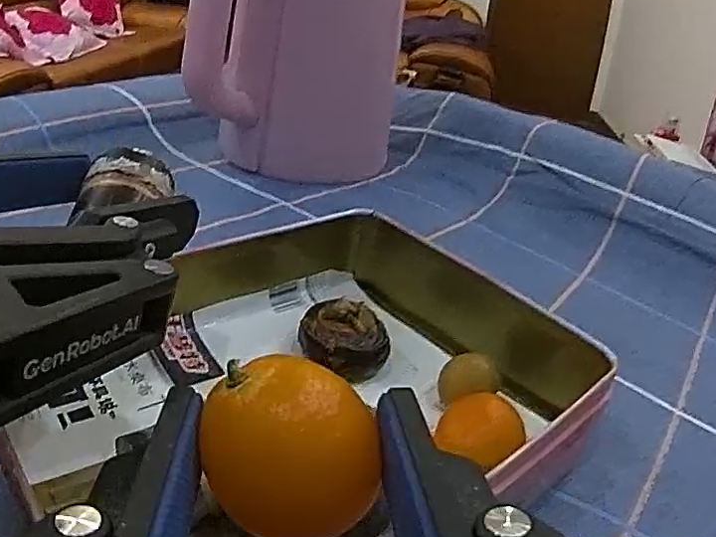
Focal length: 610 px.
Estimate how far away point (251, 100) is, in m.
0.432
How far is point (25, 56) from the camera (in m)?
2.196
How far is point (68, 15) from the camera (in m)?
2.702
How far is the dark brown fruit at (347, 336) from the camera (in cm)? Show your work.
True size: about 4.0 cm
Edges: (305, 312), (387, 359)
Size in pixels = sqrt((387 - 305)^2 + (359 - 312)^2) = 95 px
Depth = focal length * true size / size in pixels = 610 * 4.0 / 95 = 25.7 cm
